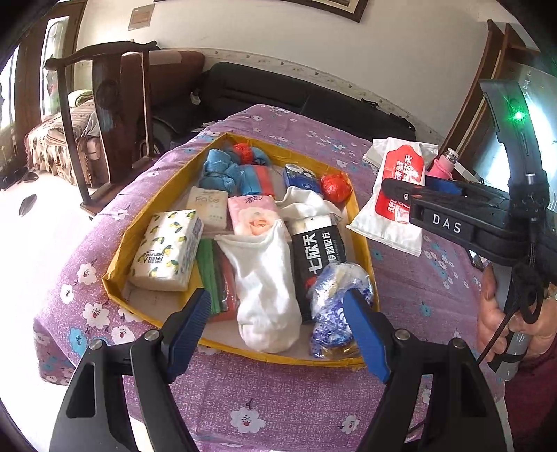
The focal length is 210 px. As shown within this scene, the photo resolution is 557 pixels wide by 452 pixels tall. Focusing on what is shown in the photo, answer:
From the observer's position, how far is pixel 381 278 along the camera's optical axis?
262 mm

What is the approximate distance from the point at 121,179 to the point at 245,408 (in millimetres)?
821

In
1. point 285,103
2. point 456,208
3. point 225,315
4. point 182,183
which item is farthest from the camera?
point 285,103

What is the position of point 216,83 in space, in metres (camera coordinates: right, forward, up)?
(-0.467, 1.292, 1.146)

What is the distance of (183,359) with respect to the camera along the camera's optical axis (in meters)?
0.069

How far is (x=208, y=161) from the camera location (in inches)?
10.04

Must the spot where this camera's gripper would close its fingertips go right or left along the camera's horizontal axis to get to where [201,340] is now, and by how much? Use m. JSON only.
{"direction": "left", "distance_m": 0.048}

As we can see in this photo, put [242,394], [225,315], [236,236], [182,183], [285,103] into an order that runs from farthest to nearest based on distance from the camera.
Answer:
1. [285,103]
2. [182,183]
3. [236,236]
4. [225,315]
5. [242,394]

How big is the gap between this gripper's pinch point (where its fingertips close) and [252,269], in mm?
55

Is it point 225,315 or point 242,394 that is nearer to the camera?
point 242,394

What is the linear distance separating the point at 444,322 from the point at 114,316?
1.337ft

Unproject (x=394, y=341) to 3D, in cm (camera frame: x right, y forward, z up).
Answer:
(4.6, 6.8, -4.2)

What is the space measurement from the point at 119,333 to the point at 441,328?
1.268ft

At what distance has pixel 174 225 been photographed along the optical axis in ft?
0.557

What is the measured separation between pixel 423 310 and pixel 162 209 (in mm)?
359

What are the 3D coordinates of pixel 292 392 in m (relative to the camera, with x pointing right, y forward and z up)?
(0.012, 0.133, -0.123)

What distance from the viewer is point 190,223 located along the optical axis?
0.567 ft

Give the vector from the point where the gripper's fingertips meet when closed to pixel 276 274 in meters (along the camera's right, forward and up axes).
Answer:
(-0.001, 0.049, 0.001)

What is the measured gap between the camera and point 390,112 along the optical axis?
4.793ft

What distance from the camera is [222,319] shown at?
161 mm

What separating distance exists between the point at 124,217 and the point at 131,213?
1.0 cm

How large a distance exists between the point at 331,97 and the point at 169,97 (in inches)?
47.00

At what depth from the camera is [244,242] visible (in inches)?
7.69

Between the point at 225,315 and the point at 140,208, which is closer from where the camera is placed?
the point at 225,315

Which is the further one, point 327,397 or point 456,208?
point 327,397

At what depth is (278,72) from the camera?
139.9cm

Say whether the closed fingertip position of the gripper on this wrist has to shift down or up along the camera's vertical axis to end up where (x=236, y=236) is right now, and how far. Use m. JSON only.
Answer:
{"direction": "up", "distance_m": 0.033}
